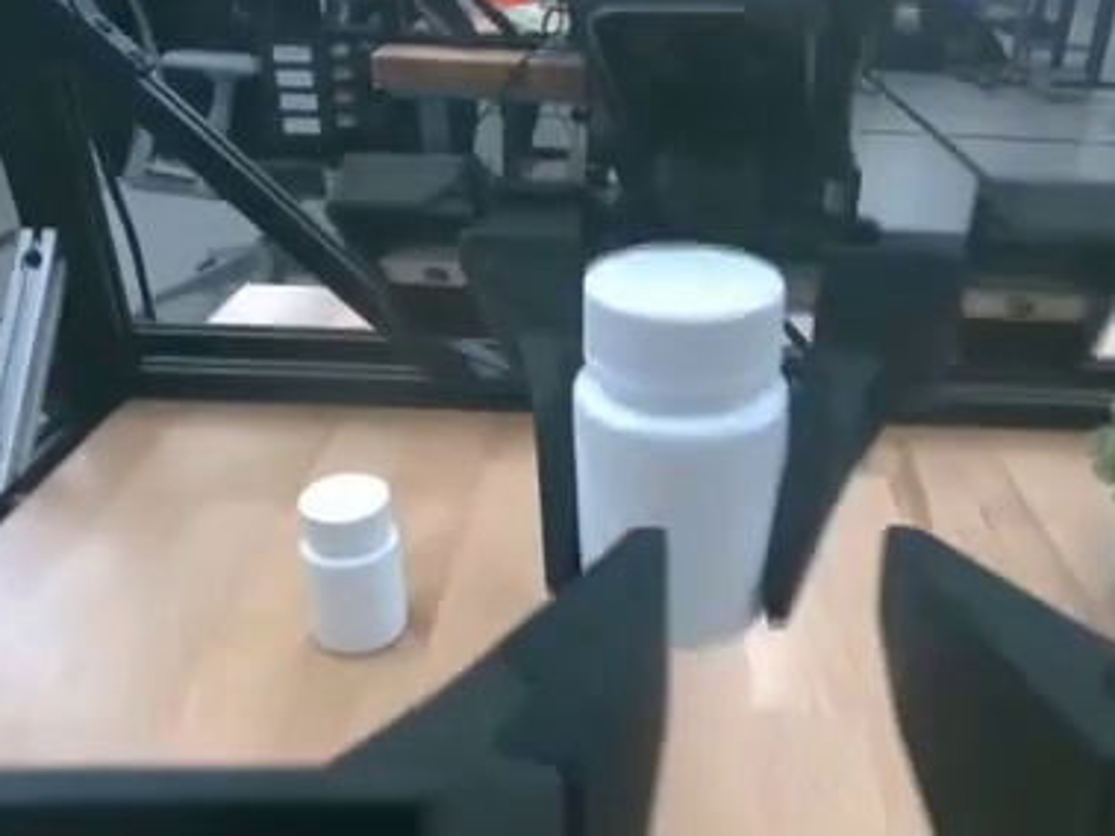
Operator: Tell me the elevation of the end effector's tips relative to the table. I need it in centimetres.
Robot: 23 cm
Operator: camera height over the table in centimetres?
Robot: 30 cm
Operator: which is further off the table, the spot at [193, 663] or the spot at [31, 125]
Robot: The spot at [31, 125]
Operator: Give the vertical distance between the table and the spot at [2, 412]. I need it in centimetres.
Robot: 3 cm
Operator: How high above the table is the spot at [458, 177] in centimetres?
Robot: 24 cm
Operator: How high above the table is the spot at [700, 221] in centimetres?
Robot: 23 cm
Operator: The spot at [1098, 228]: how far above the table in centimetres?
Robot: 24 cm
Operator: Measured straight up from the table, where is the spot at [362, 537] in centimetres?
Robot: 6 cm
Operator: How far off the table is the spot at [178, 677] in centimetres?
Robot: 0 cm
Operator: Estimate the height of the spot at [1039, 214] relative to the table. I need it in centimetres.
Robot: 24 cm
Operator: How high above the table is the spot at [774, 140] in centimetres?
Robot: 25 cm
